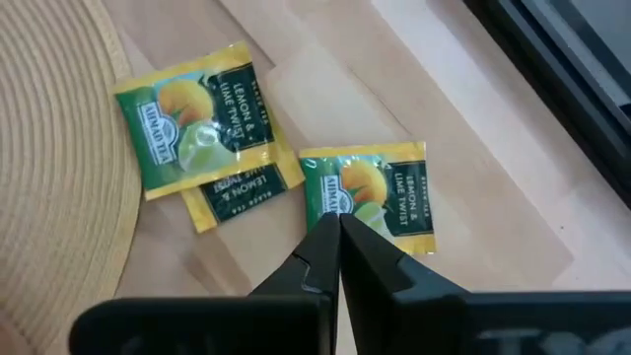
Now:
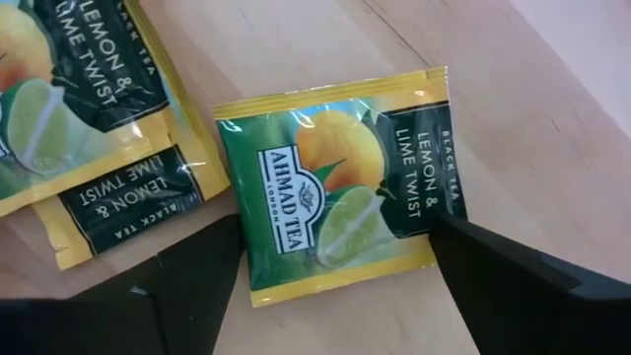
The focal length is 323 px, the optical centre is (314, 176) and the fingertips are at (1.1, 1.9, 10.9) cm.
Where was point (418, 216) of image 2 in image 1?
[406, 224]
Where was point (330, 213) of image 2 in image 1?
[355, 214]
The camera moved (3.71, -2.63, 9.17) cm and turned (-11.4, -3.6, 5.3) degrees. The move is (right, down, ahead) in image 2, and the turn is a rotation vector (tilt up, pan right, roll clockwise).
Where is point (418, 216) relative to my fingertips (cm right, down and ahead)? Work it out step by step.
In image 1: (406, 224)
Lens distortion: small
With the camera's turn undone = (406, 224) rotated by (11.4, 3.6, -5.3) degrees = (429, 150)
Shift in y = 150 - 216 = -66 px
Pixels from centre = 150 - 176 = -26 px
Depth = (focal length * move down - pixels from centre * move ahead) / shift = (323 * (-2.63) - (-26) * 9.17) / (-66) = (-849.49 - (-238.42)) / (-66) = -611.07 / (-66) = 9.3 cm
Right of the camera = (x - centre x) * depth / focal length = (418 - 314) * 9.3 / 323 = 3.0 cm
Down from the camera = (y - centre y) * depth / focal length = (216 - 176) * 9.3 / 323 = 1.2 cm
Offset = (right, down, depth) - fingertips = (3.0, 1.2, 9.3) - (1.1, 1.9, 10.9) = (1.9, -0.7, -1.6) cm
Between the fingers? maybe
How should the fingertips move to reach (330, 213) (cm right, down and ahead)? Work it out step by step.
In image 1: (355, 214)
Lens distortion: small
With the camera's turn undone = (355, 214) rotated by (11.4, 3.6, -5.3) degrees = (376, 145)
Shift in y = 145 - 213 = -68 px
Pixels from centre = 145 - 176 = -31 px
Depth = (focal length * move down - pixels from centre * move ahead) / shift = (323 * (-2.63) - (-31) * 9.17) / (-68) = (-849.49 - (-284.27)) / (-68) = -565.22 / (-68) = 8.3 cm
Right of the camera = (x - centre x) * depth / focal length = (330 - 314) * 8.3 / 323 = 0.4 cm
Down from the camera = (y - centre y) * depth / focal length = (213 - 176) * 8.3 / 323 = 1.0 cm
Offset = (right, down, depth) - fingertips = (0.4, 1.0, 8.3) - (1.1, 1.9, 10.9) = (-0.7, -0.9, -2.6) cm
Between the fingers? maybe
